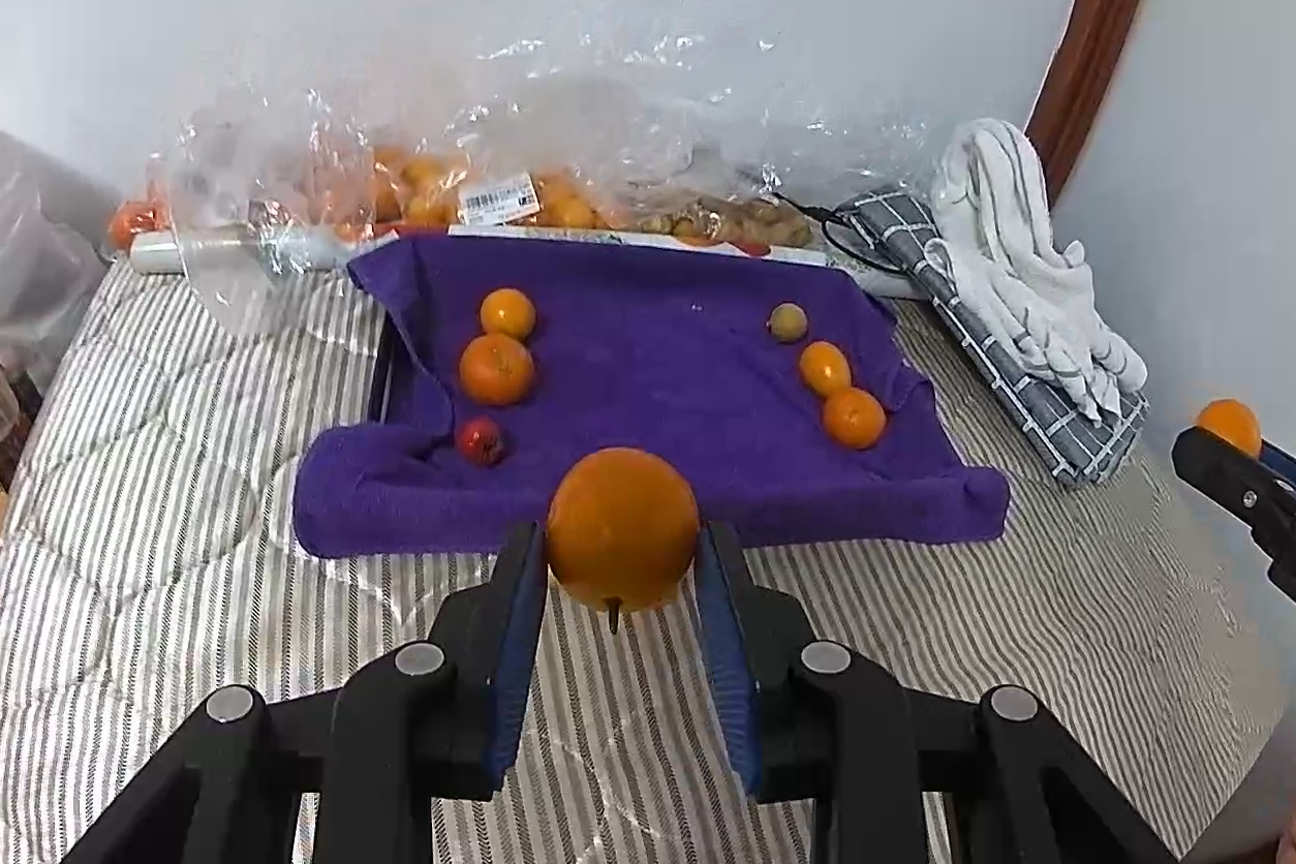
If the arm drove the camera straight at either of the small red fruit at pixel (476, 440) or the round orange at pixel (620, 533) at the same speed, which would leave less time to stop before impact? Answer: the round orange
If the camera faces along -z, as in OpenGL, which would have the larger z coordinate, the round orange at pixel (620, 533) or the small red fruit at pixel (476, 440)? Answer: the round orange
